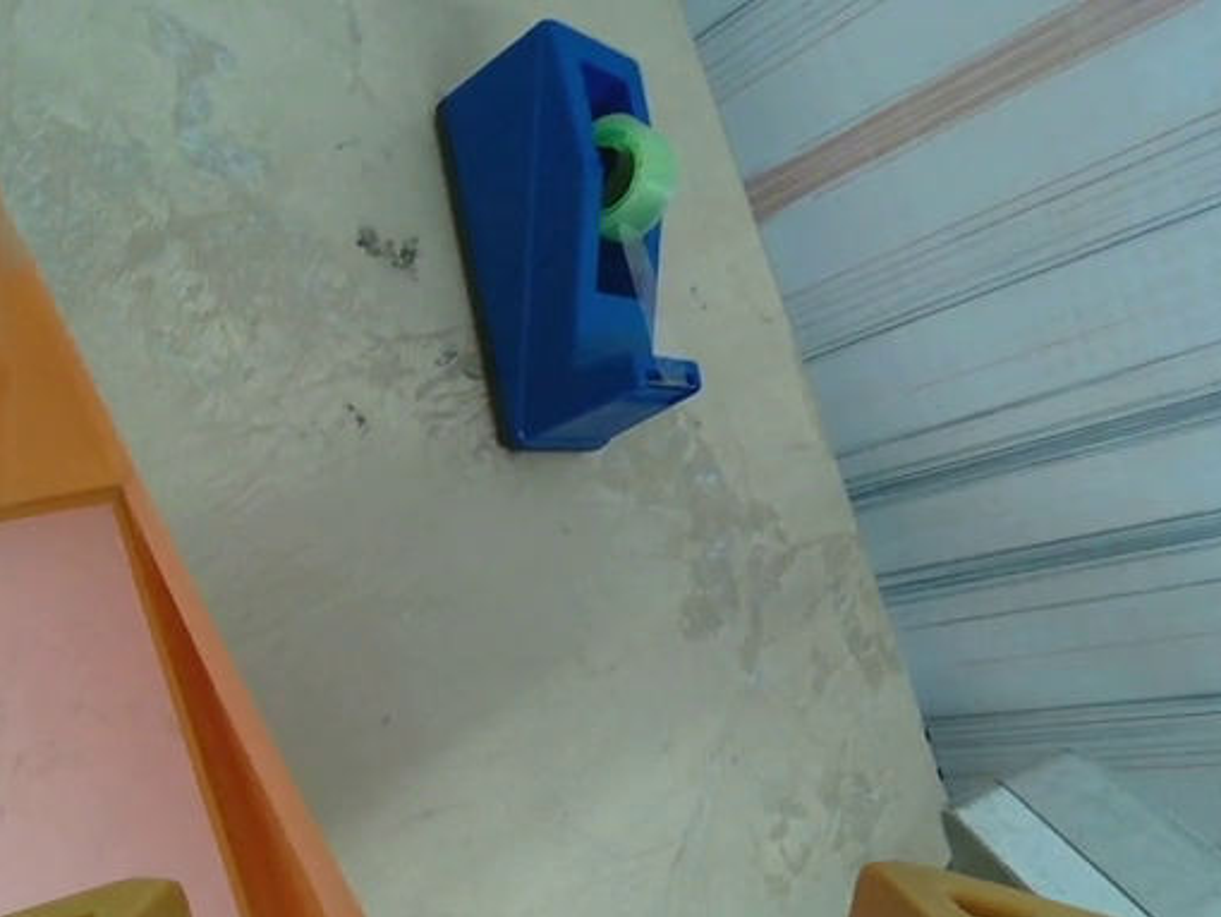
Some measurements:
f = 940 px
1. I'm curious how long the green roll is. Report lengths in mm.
approx. 43 millimeters
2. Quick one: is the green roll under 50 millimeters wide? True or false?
true
